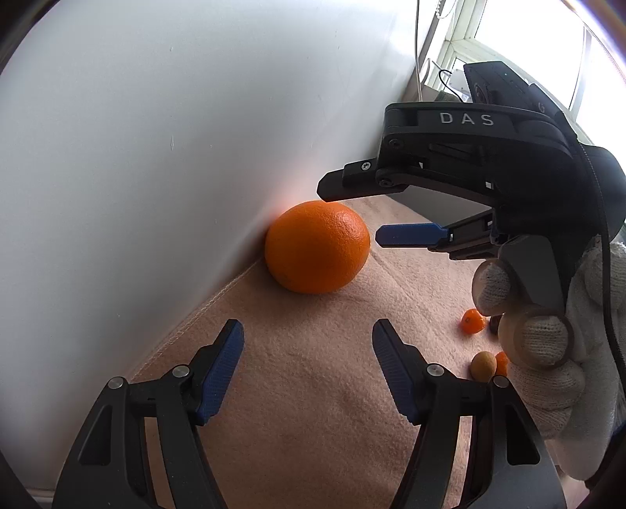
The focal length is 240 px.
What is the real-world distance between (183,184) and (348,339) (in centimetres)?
12.1

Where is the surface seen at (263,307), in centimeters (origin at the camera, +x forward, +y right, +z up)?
(13.7, -2.6, -2.7)

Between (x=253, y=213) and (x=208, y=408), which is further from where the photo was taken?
(x=253, y=213)

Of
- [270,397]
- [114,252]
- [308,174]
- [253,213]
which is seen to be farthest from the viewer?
[308,174]

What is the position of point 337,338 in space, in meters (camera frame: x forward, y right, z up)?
(0.138, 0.017, -0.047)

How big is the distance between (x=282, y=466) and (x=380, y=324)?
3.23 inches

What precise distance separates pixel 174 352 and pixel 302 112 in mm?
140

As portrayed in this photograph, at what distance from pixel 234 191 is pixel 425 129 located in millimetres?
86

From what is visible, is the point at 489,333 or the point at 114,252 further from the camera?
the point at 489,333

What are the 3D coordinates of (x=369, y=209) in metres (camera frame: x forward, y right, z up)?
(0.260, 0.068, 0.057)

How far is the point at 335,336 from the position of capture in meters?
0.139

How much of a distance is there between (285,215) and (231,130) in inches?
2.67

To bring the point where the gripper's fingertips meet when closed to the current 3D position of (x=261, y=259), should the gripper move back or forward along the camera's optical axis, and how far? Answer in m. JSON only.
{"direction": "forward", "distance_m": 0.030}

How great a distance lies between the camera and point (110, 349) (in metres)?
0.069

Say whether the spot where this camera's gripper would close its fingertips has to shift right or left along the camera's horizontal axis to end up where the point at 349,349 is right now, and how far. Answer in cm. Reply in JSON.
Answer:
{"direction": "right", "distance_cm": 2.5}

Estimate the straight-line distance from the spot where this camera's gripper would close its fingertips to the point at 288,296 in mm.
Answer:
26

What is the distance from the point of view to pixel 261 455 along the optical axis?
3.18 inches

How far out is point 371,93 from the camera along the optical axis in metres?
0.186

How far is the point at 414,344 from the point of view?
0.492 ft

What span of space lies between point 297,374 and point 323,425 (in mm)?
30

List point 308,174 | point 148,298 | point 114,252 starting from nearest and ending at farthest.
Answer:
point 114,252, point 148,298, point 308,174

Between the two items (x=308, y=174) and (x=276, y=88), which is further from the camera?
(x=308, y=174)

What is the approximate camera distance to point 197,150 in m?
0.070

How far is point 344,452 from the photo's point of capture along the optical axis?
0.090m

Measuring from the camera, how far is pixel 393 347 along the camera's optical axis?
8.7cm

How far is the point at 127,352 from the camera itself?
80 mm

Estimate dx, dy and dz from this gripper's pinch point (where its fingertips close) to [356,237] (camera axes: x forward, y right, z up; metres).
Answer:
(0.009, 0.029, 0.048)
